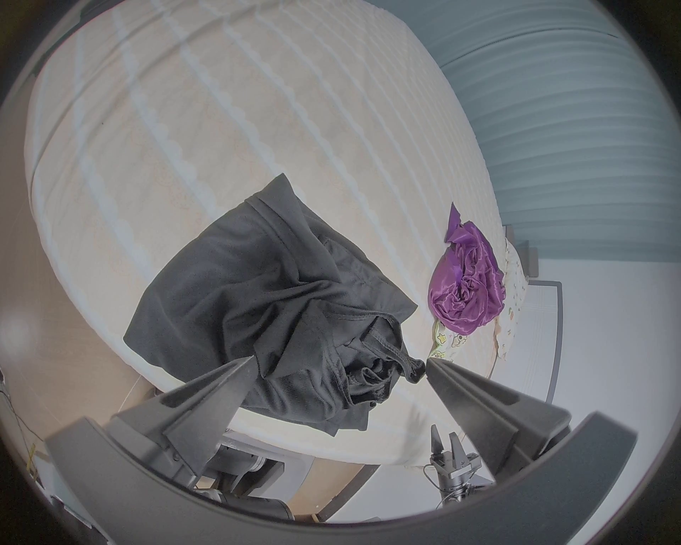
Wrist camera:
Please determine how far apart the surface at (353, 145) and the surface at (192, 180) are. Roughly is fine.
Around 0.21 meters
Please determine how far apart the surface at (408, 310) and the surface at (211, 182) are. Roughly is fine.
Around 0.29 meters
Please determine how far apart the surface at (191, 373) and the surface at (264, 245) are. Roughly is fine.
Around 0.13 meters
